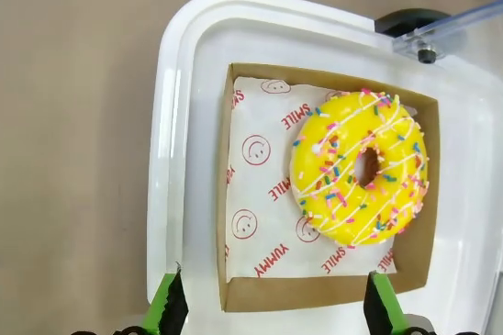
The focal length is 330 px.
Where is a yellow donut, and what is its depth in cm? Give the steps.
Pixel: (354, 124)
Opposite edges: (345, 95), (372, 242)
Span in the image = sqrt((372 - 345)**2 + (242 - 95)**2) = 149 px
Physical span ~ 8.7 cm
Depth = focal length * physical span / span in the image = 330 * 8.7 / 149 = 19.3 cm
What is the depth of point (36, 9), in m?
0.153
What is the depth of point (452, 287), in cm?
25.6
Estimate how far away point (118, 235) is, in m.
0.182
